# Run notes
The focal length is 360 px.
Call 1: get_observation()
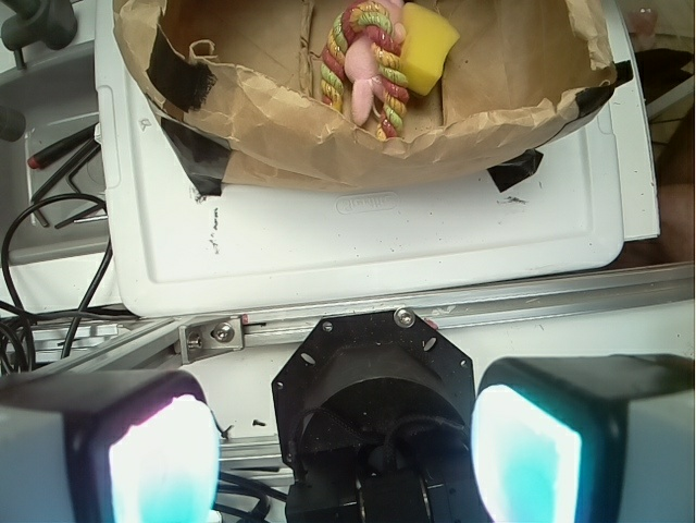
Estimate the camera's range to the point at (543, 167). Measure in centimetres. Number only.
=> 26.9
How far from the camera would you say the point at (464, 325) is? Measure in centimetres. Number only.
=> 27.1
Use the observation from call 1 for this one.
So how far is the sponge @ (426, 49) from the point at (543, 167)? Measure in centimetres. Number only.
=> 12.5
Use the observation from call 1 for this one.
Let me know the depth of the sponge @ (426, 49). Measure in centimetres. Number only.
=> 25.4
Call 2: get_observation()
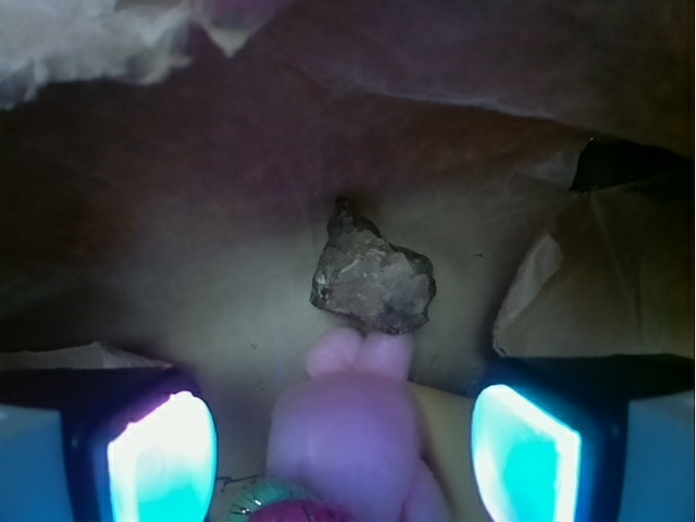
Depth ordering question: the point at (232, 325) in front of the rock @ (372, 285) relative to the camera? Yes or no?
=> no
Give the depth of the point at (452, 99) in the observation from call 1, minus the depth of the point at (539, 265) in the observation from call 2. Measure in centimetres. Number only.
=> 18.2
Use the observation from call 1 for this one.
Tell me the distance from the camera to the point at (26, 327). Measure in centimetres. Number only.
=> 29.0
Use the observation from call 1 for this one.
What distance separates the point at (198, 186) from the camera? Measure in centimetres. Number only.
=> 27.8
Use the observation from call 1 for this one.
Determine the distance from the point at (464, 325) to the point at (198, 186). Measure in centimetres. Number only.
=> 23.1
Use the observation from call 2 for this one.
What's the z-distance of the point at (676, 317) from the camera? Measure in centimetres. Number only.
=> 10.6
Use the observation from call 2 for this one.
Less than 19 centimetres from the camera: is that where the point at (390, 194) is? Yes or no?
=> yes
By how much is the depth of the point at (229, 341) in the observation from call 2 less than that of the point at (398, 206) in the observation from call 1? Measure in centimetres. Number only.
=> 16.1
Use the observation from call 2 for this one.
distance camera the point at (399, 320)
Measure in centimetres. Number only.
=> 9.5
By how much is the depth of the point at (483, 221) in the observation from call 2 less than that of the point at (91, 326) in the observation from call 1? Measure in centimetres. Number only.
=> 17.2
